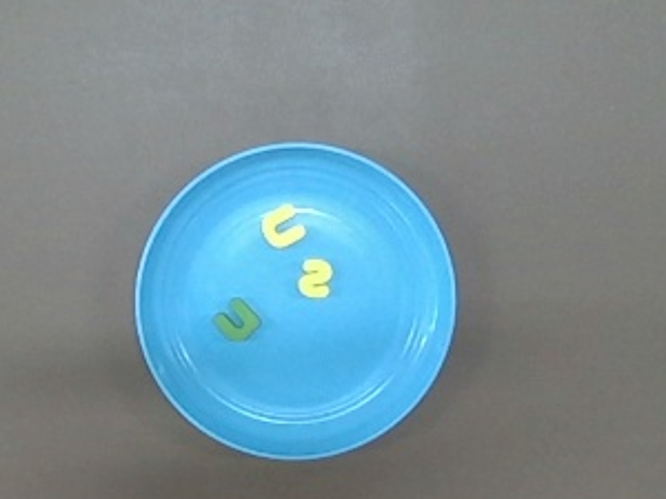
Prompt: How far off is the surface at <445, 227> from whoever took this picture?
Response: 55.8 centimeters

Prompt: 28 centimeters — is the surface at <622, 49> closer than that to the camera?
Response: no

Prompt: Estimate the distance from the camera to the surface at <533, 21>.
Response: 55.3 centimeters

Prompt: I'd like to know the distance between the surface at <622, 49> and the surface at <445, 313>.
Response: 19.2 centimeters

Prompt: Looking at this photo, what's the depth of the surface at <331, 231>?
Response: 54.4 centimeters

Prompt: Please verify whether the lens is less than 90 centimeters from the surface at <622, 25>.
Response: yes

